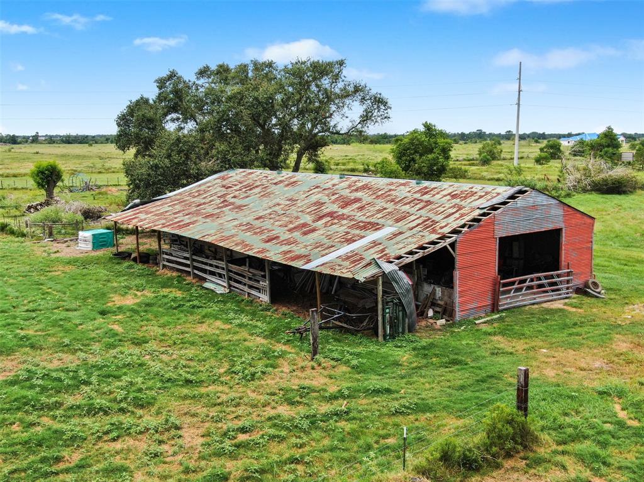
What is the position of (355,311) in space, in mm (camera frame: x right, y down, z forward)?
(1161, 2476, 20953)

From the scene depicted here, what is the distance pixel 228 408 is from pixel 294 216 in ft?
42.0

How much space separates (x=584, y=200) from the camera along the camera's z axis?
4928 cm

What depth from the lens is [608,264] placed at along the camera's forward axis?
30812 mm

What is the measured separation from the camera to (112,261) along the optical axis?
3219cm

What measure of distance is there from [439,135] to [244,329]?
41660mm

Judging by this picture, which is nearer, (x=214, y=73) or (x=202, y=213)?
(x=202, y=213)

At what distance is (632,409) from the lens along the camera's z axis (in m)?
13.6

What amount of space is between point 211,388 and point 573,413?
8818 mm

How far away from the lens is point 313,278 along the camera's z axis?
24938mm

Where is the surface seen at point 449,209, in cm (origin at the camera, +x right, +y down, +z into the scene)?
(475, -117, 2212)

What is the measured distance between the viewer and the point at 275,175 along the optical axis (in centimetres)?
3394

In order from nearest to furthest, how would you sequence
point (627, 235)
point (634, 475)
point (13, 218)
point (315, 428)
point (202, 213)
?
point (634, 475) < point (315, 428) < point (202, 213) < point (627, 235) < point (13, 218)

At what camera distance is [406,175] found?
55.3m

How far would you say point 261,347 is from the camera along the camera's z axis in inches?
720

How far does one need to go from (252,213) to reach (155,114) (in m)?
21.5

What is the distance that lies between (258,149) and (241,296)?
75.0 ft

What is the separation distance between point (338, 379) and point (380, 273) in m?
3.98

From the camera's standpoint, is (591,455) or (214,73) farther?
(214,73)

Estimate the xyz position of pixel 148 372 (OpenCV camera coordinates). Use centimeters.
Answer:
(-483, 367, 1655)

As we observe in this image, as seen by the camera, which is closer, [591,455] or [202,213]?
[591,455]

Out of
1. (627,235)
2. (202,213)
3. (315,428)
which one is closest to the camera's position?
(315,428)

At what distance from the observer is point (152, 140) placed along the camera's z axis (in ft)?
149
